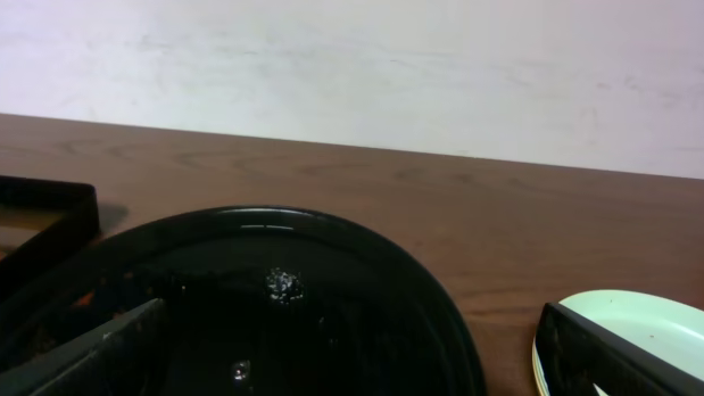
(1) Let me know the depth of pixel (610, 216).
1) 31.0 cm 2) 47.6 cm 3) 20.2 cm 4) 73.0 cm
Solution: 2
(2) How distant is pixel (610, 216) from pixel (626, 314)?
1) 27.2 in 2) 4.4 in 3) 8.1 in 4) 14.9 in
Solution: 3
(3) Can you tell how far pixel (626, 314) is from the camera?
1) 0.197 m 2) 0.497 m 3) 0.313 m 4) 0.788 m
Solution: 3
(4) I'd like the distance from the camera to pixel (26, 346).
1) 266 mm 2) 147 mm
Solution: 1
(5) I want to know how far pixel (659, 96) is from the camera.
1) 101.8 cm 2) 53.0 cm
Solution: 2
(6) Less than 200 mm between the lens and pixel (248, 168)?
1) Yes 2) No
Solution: 2
